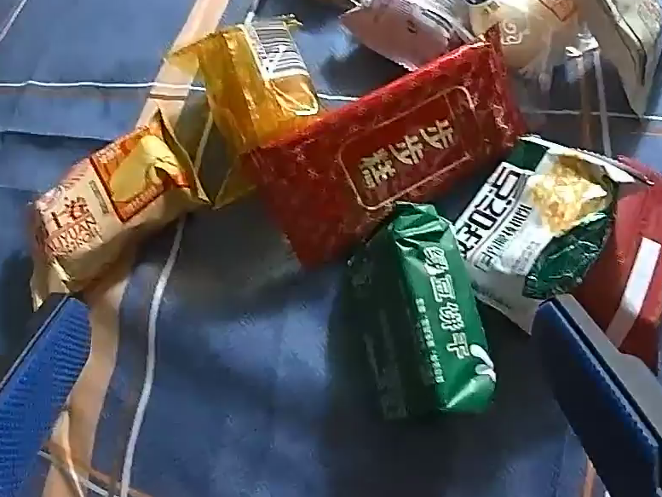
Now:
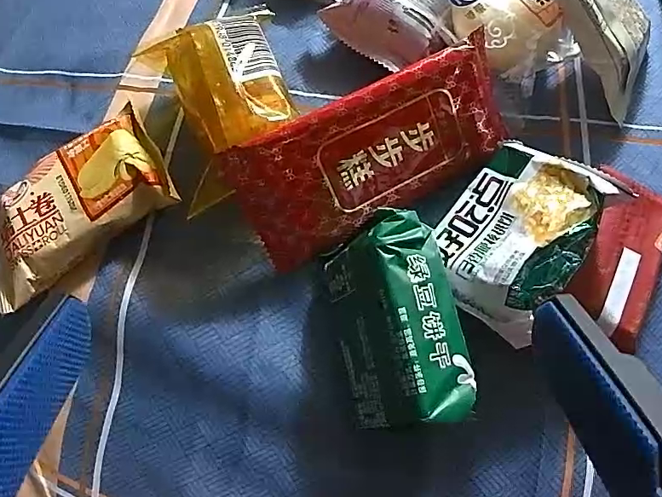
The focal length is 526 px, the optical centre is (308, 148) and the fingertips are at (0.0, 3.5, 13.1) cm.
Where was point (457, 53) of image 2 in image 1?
[473, 50]
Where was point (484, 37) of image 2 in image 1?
[499, 33]
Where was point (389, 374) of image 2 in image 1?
[409, 365]
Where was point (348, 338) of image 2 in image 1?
[371, 331]
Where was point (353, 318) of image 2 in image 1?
[375, 310]
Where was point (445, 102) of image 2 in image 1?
[463, 99]
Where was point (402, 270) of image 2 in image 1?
[420, 262]
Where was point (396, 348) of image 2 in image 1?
[415, 339]
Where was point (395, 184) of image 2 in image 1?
[417, 181]
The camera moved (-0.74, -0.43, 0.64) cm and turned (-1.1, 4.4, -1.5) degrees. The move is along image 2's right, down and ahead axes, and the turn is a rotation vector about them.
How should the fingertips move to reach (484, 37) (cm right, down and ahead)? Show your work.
In image 1: (499, 33)
Lens distortion: too large to triangulate
Depth by eye: about 21.4 cm
Right of the camera: about 7.6 cm
Down from the camera: about -4.8 cm
Offset = (right, down, depth) - fingertips = (7.6, -4.8, 21.4) - (0.0, 3.5, 13.1) = (7.6, -8.3, 8.3) cm
Is that point where the fingertips would close? no
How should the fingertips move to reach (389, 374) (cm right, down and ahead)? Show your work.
In image 1: (409, 365)
Lens distortion: noticeable, but triangulation still works here
With the camera's turn undone = (409, 365) rotated by (1.1, -4.4, 1.5) degrees = (362, 353)
Disparity in x = 362 - 389 = -27 px
Pixels from centre = 362 - 308 = 54 px
Depth = (focal length * move right - pixels from centre * move ahead) / disparity = (526 * (-0.74) - 54 * 0.64) / (-27) = (-389.24 - 34.56) / (-27) = -423.8 / (-27) = 15.7 cm
Right of the camera: about 2.6 cm
Down from the camera: about 7.3 cm
Offset = (right, down, depth) - fingertips = (2.6, 7.3, 15.7) - (0.0, 3.5, 13.1) = (2.6, 3.8, 2.6) cm
Is that point where the fingertips would close? no
